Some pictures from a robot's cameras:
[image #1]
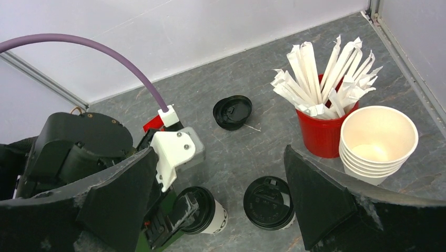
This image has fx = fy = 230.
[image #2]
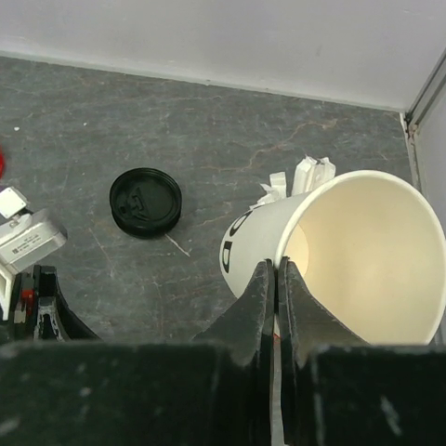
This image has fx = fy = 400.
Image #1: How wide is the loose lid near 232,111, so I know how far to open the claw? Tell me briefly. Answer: It's about 10.6 centimeters across.
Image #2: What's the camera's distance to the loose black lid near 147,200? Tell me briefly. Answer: 54.5 centimeters.
